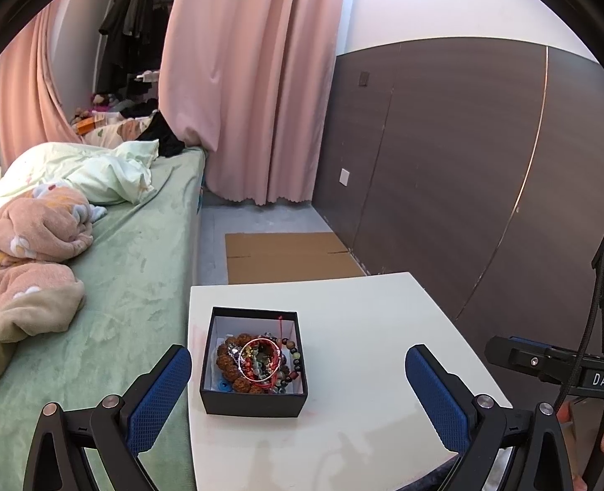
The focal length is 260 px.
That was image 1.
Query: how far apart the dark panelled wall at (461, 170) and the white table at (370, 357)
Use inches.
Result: 27.2 inches.
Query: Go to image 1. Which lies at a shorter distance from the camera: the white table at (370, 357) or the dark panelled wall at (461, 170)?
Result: The white table.
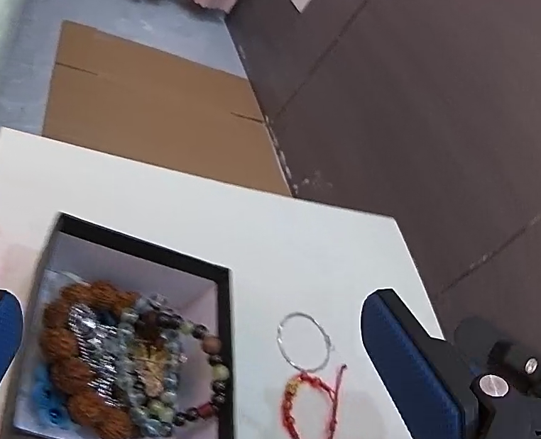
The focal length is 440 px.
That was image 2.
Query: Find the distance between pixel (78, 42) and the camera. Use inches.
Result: 41.7 inches.
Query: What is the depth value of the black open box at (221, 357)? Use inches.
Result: 8.3 inches.
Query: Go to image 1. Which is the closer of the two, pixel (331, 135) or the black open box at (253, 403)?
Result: The black open box at (253, 403).
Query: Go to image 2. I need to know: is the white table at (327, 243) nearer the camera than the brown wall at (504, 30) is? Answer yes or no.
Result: Yes.
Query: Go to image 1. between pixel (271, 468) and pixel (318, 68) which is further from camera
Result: Pixel (318, 68).
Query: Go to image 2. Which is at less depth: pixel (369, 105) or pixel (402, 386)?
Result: Pixel (402, 386).
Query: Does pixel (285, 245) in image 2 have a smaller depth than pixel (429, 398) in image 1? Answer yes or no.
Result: No.
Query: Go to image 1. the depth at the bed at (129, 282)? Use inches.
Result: 14.1 inches.
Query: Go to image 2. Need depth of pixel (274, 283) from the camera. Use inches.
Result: 13.5 inches.
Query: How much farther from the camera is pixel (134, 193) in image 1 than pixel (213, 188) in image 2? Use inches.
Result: 8.6 inches.
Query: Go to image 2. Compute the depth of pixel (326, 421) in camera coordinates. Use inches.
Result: 11.5 inches.
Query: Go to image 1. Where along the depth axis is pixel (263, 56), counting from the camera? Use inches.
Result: 47.1 inches.
